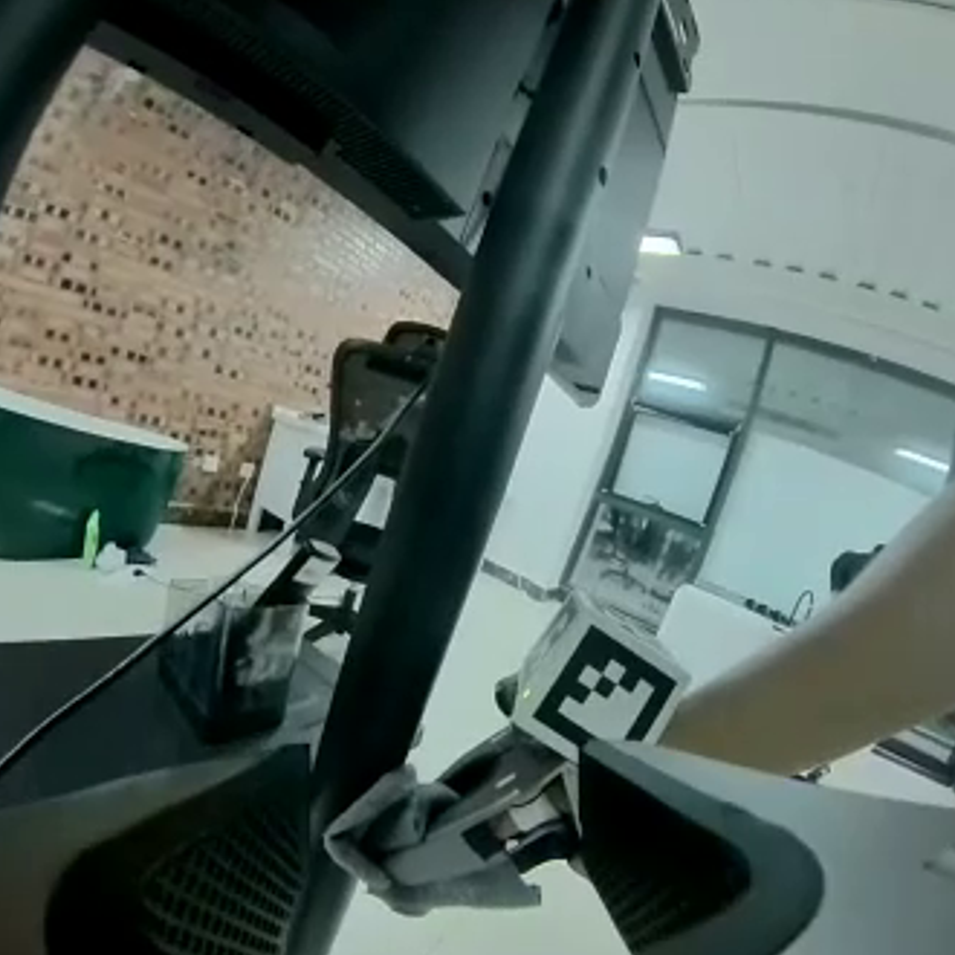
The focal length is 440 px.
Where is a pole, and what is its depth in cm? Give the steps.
Position in the image: (493, 383)
Edge pixels: (451, 329), (547, 362)
Span in the image = sqrt((547 - 451)^2 + (362 - 329)^2) = 102 px
True span: about 4.7 cm
Depth = focal length * true span / span in the image = 440 * 4.7 / 102 = 20.3 cm
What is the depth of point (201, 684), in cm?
27.1
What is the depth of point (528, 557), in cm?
363.8
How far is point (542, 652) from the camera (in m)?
0.197
